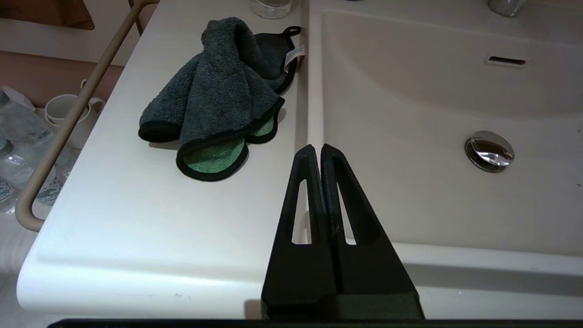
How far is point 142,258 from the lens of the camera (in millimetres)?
258

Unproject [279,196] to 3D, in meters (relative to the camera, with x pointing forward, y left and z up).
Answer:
(0.312, 0.013, -0.030)

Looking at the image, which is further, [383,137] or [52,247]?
[383,137]

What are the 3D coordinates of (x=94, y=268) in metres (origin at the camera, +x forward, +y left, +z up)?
(0.247, 0.166, -0.084)

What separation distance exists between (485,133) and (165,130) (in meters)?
0.449

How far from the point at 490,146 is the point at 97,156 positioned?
20.17 inches

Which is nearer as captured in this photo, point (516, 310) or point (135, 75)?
point (516, 310)

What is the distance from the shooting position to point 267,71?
0.361m

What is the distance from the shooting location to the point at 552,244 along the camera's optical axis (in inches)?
13.72

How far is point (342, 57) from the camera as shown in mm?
452

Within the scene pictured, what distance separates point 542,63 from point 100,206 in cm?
61.0

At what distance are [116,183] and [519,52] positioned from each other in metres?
0.565

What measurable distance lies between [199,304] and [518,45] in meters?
0.537

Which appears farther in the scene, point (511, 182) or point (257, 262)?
point (511, 182)

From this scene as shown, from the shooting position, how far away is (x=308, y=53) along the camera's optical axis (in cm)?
36.4

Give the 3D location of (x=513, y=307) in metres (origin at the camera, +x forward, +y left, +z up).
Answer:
(0.270, -0.203, -0.128)

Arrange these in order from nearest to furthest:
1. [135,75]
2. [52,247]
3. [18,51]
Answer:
[52,247] → [135,75] → [18,51]

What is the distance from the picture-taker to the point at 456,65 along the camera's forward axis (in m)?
0.450

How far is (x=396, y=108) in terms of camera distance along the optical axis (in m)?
0.468

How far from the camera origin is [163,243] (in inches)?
10.58

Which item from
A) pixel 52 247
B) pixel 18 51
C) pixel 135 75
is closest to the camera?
pixel 52 247

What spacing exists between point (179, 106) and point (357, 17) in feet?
0.940

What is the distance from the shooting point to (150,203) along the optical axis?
29.2 centimetres
